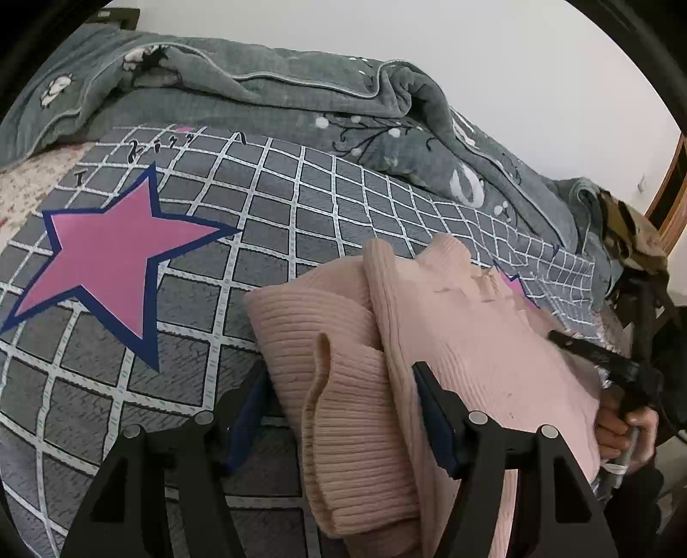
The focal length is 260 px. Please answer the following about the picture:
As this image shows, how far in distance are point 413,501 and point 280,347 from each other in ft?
0.265

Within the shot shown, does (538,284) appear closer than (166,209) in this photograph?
No

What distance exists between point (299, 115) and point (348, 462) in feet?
1.258

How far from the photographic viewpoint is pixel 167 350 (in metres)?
0.104

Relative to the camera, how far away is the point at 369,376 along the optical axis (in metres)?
0.099

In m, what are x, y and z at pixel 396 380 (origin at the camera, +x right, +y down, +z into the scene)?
(0.022, 0.032, 0.099)

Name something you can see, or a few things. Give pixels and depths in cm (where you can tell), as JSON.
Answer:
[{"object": "checked bedspread", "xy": [300, 223], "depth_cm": 22.0}, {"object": "heaped grey quilt", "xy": [266, 94], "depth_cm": 26.5}, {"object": "ribbed sleeve", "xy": [343, 386], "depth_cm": 9.3}, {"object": "pink sweater", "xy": [472, 343]}]

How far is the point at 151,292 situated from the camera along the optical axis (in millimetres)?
119

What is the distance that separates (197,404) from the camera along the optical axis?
0.095m

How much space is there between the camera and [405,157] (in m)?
0.353

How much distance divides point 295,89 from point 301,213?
0.707 ft

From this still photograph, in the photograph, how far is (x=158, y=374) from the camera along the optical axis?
0.095 meters

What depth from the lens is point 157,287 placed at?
0.122 meters

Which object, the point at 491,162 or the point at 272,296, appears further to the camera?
the point at 491,162

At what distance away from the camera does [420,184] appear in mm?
389

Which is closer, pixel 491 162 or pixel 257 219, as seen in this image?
pixel 257 219

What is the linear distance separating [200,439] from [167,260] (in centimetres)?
11.9

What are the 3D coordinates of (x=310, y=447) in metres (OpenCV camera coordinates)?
(-0.010, 0.051, 0.080)
